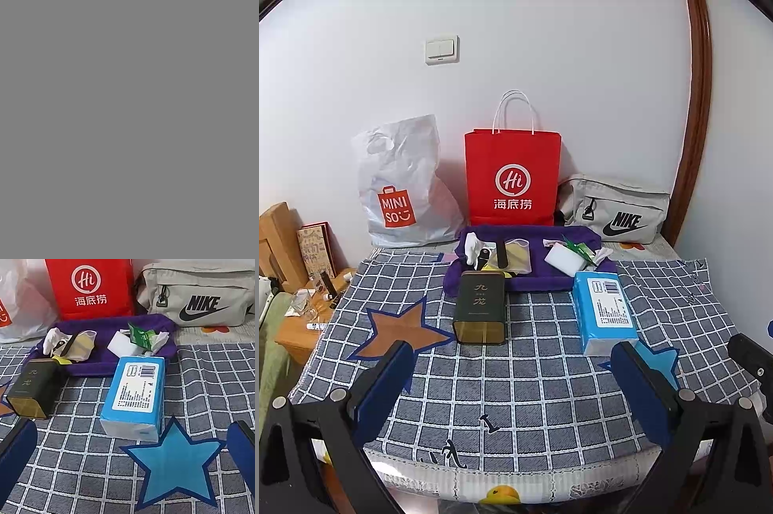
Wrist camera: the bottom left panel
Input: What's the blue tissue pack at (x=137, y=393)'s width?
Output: 3.7 inches.
